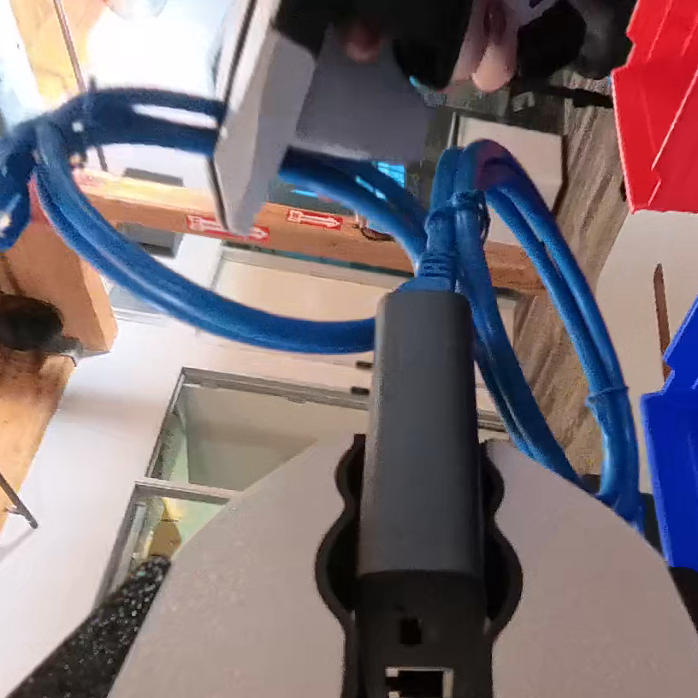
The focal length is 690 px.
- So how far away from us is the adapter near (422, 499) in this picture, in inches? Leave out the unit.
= 3.6
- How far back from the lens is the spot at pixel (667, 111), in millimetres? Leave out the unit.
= 622
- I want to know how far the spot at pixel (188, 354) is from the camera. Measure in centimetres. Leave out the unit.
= 511.4
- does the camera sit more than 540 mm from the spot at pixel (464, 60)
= no
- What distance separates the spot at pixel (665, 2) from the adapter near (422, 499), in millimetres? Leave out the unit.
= 660
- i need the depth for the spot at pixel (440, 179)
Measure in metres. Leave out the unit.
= 0.181
